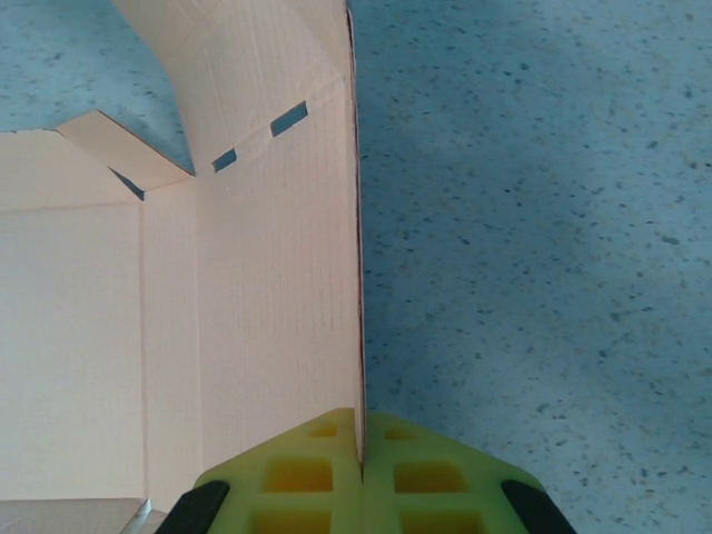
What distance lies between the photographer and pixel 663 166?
0.203 meters

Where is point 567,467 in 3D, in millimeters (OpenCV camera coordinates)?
(90, 84, 185)

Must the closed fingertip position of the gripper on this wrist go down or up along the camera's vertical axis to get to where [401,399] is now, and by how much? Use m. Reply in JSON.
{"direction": "down", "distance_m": 0.023}

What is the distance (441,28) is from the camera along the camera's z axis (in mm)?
226

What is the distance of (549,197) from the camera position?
20.6cm

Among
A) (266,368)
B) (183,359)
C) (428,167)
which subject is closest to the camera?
(266,368)

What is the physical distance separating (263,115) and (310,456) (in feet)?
0.364

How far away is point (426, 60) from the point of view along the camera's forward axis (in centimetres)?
22.4

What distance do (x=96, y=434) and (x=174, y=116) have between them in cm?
16.4

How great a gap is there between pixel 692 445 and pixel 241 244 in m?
0.203

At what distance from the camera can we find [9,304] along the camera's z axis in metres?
0.212

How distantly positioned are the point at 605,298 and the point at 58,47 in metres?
0.320

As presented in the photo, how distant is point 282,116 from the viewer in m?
0.135

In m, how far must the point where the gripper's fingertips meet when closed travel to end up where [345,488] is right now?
0.032

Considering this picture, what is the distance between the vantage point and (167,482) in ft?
0.633

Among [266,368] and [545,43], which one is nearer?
[266,368]

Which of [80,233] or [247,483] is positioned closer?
[247,483]

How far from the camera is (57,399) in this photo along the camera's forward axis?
20.5 cm

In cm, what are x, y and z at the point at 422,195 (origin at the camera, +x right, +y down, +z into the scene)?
(3.1, -3.7, 21.2)

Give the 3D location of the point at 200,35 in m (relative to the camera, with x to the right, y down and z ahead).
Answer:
(-0.056, -0.084, 0.154)

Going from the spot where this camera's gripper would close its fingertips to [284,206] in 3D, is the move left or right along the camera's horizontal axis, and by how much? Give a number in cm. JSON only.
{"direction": "left", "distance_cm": 2.4}

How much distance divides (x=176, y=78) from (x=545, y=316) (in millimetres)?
188

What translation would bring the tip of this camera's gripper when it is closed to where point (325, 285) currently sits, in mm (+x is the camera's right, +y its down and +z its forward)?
(-10, -31, 26)

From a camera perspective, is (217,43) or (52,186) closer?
(217,43)

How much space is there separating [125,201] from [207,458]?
12.4cm

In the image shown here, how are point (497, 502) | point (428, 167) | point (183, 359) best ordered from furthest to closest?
point (428, 167), point (183, 359), point (497, 502)

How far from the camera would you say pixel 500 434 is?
190mm
